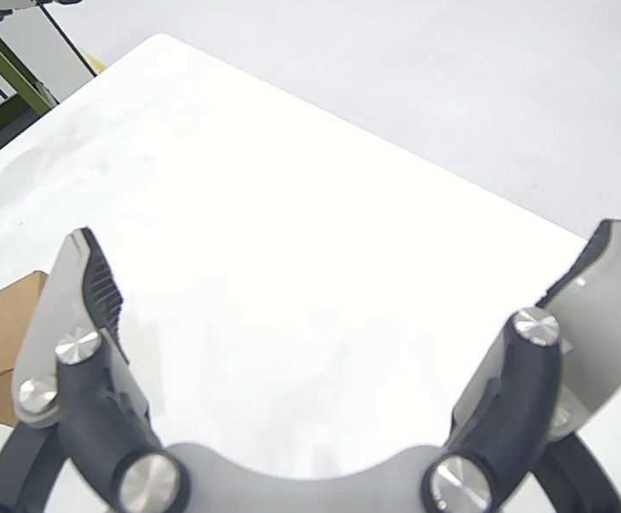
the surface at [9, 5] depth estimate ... 15.1 inches.
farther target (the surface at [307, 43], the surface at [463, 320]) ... The surface at [307, 43].
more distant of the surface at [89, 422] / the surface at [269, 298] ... The surface at [269, 298].
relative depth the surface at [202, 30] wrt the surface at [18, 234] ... 54.7 inches.
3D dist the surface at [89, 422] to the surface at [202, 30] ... 87.0 inches.
